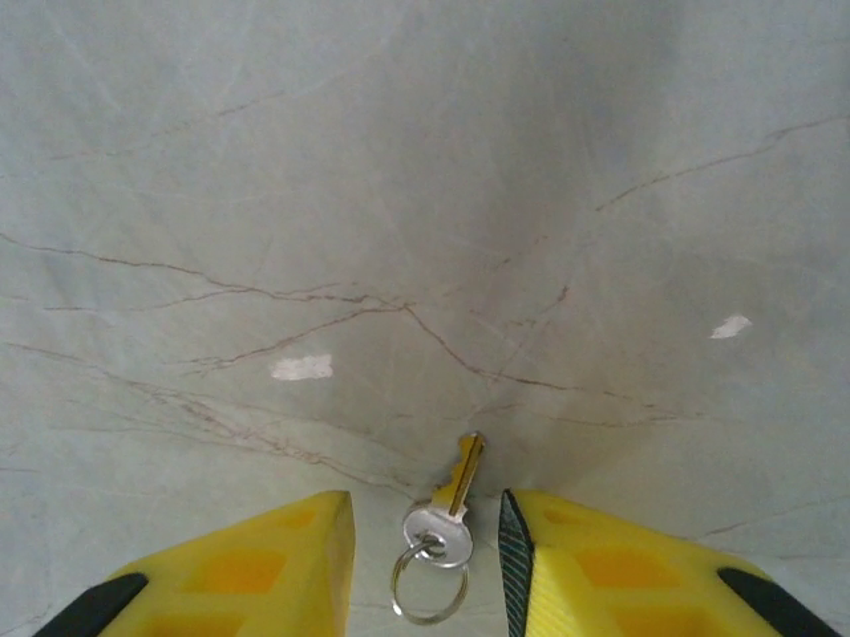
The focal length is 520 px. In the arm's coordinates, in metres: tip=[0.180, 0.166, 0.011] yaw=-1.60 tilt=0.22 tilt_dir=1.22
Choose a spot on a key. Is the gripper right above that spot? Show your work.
Key: pixel (450, 510)
Spot straight below the gripper: (430, 505)
Offset right in the image ≈ 0.003 m
Offset up in the image ≈ 0.000 m
Image right, in the arm's axes = (cos(yaw), sin(yaw)) = (cos(-1.60), sin(-1.60)) = (-0.029, -1.000)
Image up, in the arm's axes = (-sin(yaw), cos(yaw)) = (1.000, -0.029)
Move = offset right × image right + offset up × image up = 0.003 × (-0.029, -1.000) + 0.000 × (1.000, -0.029) = (0.000, -0.003) m
Target = tip + move = (0.180, 0.166) + (0.000, -0.003) = (0.180, 0.163) m
Distance to move = √(0.000² + (-0.003)²) = 0.003 m
Lined up (within 0.02 m)? 0.003 < 0.02, so yes
